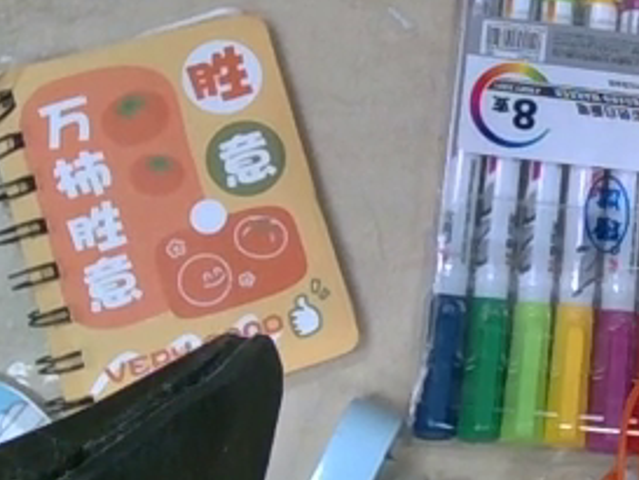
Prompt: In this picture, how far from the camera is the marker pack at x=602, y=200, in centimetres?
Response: 28.6

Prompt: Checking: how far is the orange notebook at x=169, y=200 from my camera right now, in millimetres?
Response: 302

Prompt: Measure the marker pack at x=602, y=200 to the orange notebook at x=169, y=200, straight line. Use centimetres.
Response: 12.3

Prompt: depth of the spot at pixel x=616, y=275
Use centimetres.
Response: 28.5

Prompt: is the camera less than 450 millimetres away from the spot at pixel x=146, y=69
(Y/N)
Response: Y

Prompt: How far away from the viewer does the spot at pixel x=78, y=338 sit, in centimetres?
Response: 30.0

